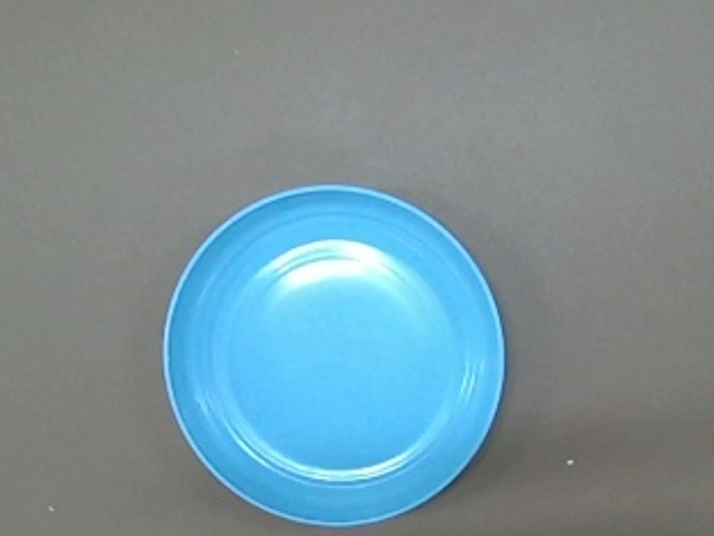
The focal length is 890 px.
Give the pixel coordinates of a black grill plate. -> Not in this picture
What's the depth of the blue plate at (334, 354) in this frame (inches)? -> 20.8 inches
